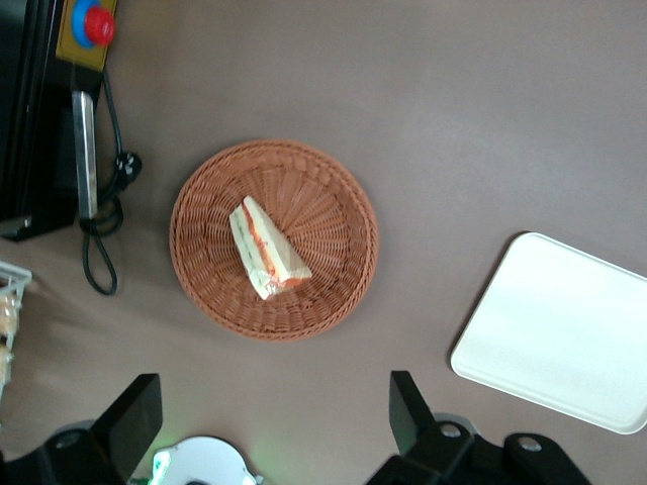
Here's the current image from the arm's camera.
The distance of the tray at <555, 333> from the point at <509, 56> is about 43.8 centimeters.
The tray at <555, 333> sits 64.1 centimeters from the camera.
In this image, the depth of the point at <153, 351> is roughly 65.7 centimeters.
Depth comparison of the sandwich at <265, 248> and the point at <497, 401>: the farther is the point at <497, 401>.
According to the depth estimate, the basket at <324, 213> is 57.7 centimeters from the camera.
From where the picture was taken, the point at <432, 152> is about 56.9 centimeters away.
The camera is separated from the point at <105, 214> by 59.4 centimeters.
